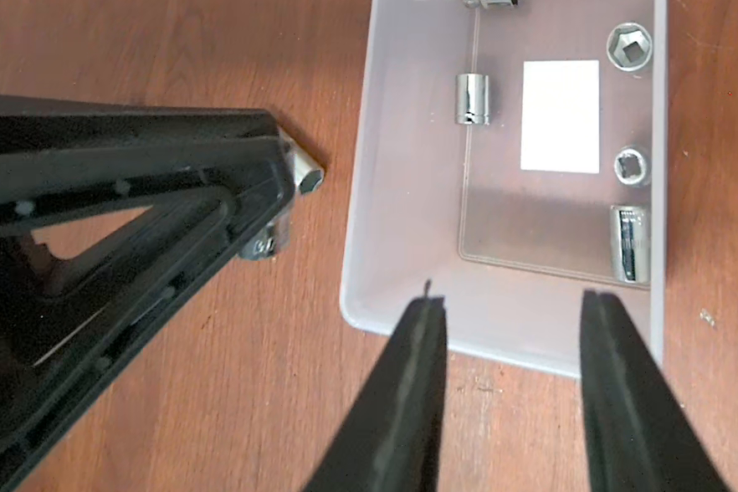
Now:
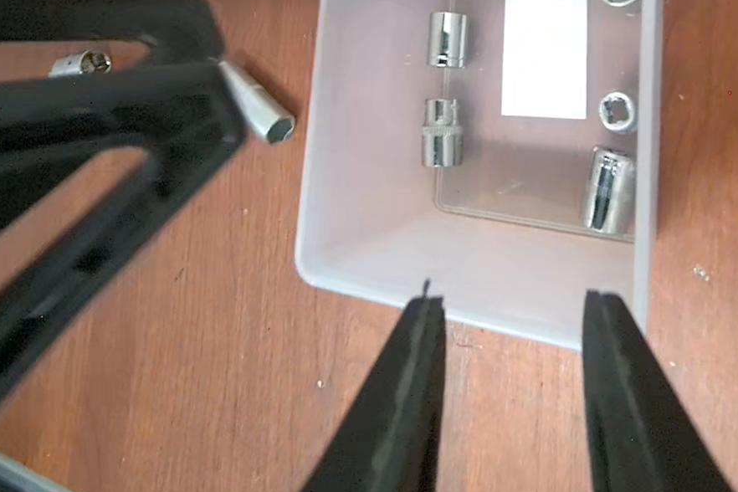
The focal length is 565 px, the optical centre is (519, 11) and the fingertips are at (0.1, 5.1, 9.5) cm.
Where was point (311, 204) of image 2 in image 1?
[353, 252]
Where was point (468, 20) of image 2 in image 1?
[491, 81]
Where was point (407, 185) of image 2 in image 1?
[433, 234]
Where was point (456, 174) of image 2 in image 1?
[478, 224]
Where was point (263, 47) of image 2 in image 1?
[294, 101]
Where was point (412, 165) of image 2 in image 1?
[437, 215]
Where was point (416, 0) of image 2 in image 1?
[441, 62]
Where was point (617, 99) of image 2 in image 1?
[631, 156]
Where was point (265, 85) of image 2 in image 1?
[296, 138]
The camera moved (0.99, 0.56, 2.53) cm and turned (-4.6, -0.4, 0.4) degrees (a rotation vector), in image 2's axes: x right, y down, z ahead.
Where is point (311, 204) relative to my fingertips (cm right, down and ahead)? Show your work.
In image 1: (353, 252)
Lens distortion: small
Without the rotation = (353, 252) rotated by (4.6, 0.4, -0.4) degrees = (364, 201)
Parallax in x = 364 - 311 = 53 px
Pixels from centre = 364 - 519 = -155 px
Depth = (focal length * move right - pixels from centre * move ahead) / parallax = (565 * 0.99 - (-155) * 2.53) / 53 = (559.35 - (-392.15)) / 53 = 951.5 / 53 = 18.0 cm
Right of the camera: about -6.6 cm
Down from the camera: about 5.7 cm
From the fingertips = (right, down, depth) - fingertips = (-6.6, 5.7, 18.0) - (0.1, 5.1, 9.5) = (-6.7, 0.6, 8.5) cm
Between the fingers? no
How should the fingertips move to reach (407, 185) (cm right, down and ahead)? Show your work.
In image 1: (433, 234)
Lens distortion: small
Without the rotation = (433, 234) rotated by (4.6, 0.4, -0.4) degrees = (441, 183)
Parallax in x = 441 - 407 = 34 px
Pixels from centre = 441 - 519 = -78 px
Depth = (focal length * move right - pixels from centre * move ahead) / parallax = (565 * 0.99 - (-78) * 2.53) / 34 = (559.35 - (-197.34)) / 34 = 756.69 / 34 = 22.3 cm
Right of the camera: about -4.4 cm
Down from the camera: about 6.4 cm
From the fingertips = (right, down, depth) - fingertips = (-4.4, 6.4, 22.3) - (0.1, 5.1, 9.5) = (-4.5, 1.3, 12.8) cm
Between the fingers? no
